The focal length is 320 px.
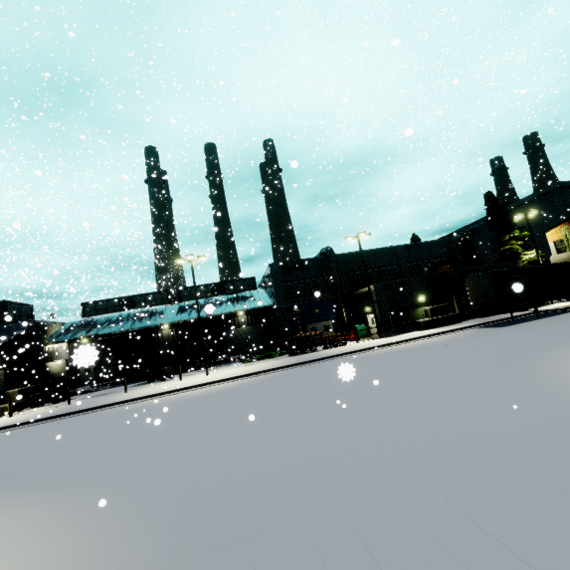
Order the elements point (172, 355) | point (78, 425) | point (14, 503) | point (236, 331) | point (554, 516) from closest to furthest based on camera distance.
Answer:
point (554, 516) → point (14, 503) → point (78, 425) → point (172, 355) → point (236, 331)

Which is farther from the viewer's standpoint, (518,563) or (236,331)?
(236,331)

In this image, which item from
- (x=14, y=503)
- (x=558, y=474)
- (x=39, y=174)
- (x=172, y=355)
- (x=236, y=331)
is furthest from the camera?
(x=236, y=331)

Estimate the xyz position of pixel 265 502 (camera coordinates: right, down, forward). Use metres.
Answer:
(-0.33, 3.78, 5.62)

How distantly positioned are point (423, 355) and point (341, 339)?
41.7ft

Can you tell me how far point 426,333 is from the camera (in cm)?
2572

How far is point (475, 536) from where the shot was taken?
3857 millimetres

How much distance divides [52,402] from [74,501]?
26.2 meters

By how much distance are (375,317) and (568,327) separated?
1400 cm

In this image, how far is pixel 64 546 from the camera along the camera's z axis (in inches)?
218

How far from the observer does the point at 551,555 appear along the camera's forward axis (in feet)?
11.1

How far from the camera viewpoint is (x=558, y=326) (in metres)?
18.1

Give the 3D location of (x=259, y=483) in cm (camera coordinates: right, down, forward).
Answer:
(-50, 391, 635)

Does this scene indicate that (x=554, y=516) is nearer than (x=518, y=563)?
No

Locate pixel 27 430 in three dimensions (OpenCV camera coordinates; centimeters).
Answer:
(-1420, 805, 1818)

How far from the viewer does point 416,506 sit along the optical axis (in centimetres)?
464

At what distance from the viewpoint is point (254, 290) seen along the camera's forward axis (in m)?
45.2

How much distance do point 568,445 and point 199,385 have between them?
1966 centimetres

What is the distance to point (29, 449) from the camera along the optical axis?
13.4m

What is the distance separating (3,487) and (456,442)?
39.0 ft

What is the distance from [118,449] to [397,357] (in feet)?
46.6

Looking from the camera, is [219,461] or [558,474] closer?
[558,474]

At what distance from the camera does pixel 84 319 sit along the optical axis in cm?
3921
